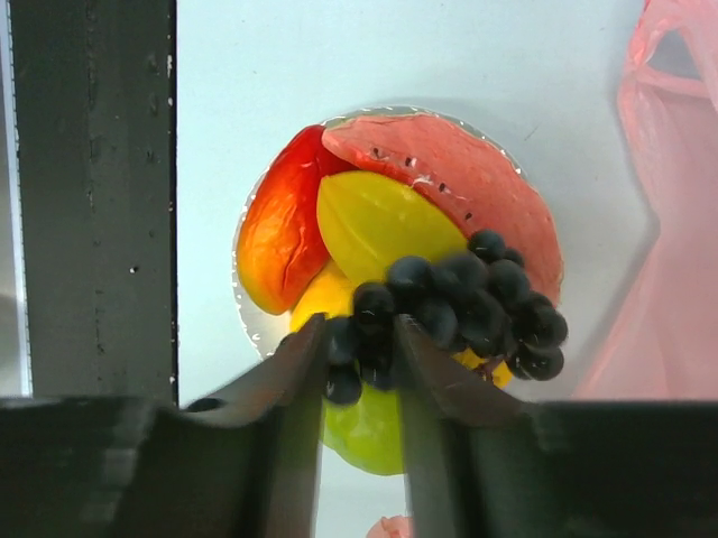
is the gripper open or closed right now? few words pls Mostly closed, small gap
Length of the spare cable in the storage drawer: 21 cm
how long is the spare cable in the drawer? The spare cable in the drawer is 21 cm long.
Does the yellow fruit seen at <380, 224> appear deeper in the image than pixel <239, 390>? Answer yes or no. yes
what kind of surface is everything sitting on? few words A plain whitish tabletop
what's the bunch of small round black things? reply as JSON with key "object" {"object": "grapes"}
